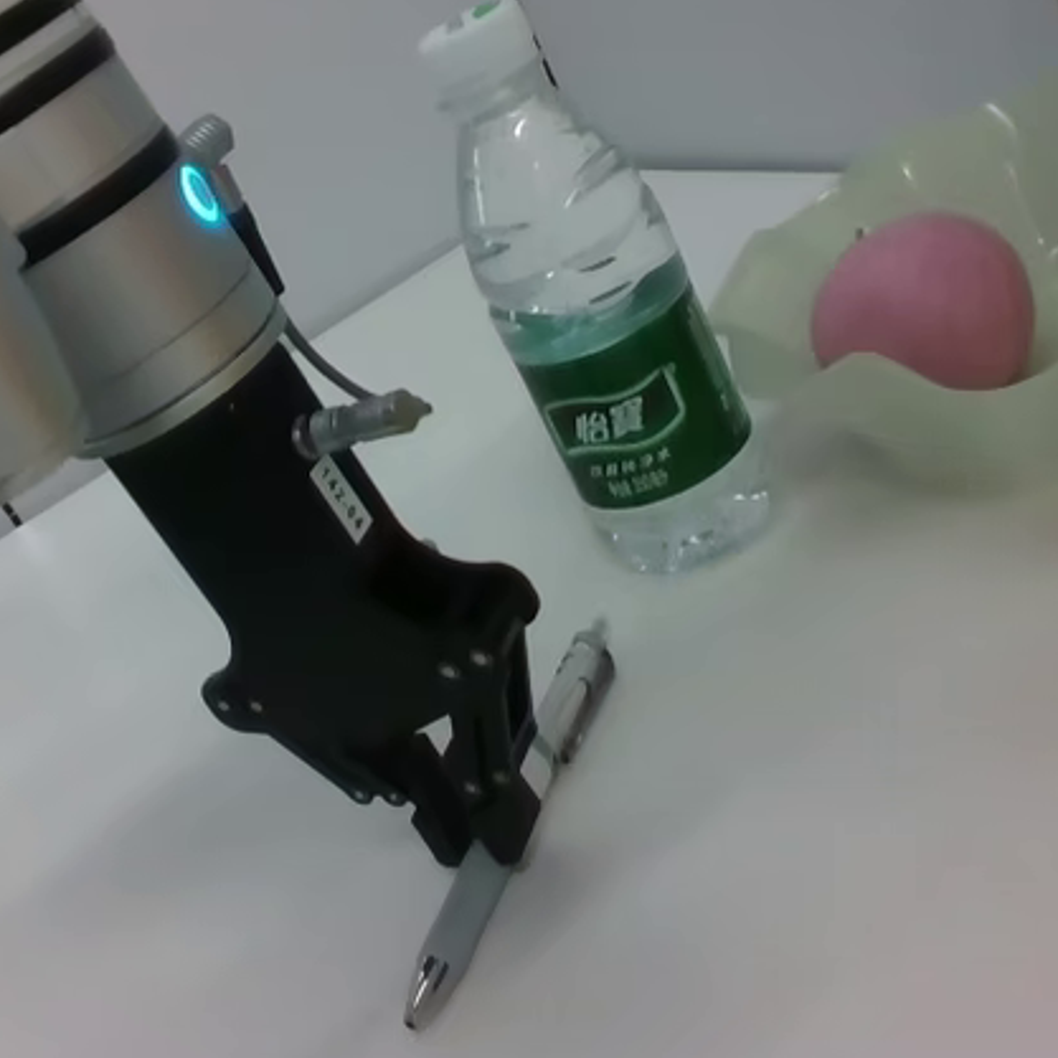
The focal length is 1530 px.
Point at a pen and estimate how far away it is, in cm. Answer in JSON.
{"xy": [577, 688], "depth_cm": 44.1}
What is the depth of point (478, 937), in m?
0.379
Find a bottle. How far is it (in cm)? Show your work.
Location: (567, 237)
Edges: (468, 10), (704, 561)
Size in the image = sqrt((704 - 468)**2 + (561 - 10)**2) = 599 px
Real size ~ 18.1 cm
Depth = focal length * real size / size in the image = 1530 * 18.1 / 599 = 46.2 cm
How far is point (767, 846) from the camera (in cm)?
36.4
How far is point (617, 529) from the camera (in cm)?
48.4
